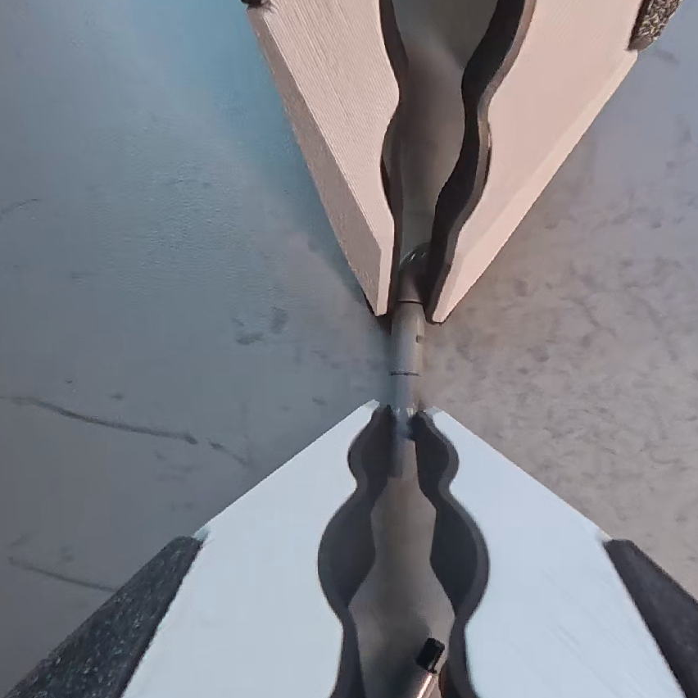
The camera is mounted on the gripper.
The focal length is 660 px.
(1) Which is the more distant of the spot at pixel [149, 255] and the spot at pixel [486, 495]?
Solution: the spot at pixel [149, 255]
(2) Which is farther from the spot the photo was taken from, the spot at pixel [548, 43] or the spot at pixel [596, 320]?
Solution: the spot at pixel [596, 320]
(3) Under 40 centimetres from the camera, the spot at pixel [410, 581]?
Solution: yes
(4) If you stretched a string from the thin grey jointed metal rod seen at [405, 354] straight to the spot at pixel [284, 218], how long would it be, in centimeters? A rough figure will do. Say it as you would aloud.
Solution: four centimetres
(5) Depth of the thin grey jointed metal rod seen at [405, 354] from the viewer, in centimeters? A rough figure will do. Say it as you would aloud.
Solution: sixteen centimetres
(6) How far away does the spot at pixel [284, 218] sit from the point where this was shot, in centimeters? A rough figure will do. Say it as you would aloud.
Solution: seventeen centimetres
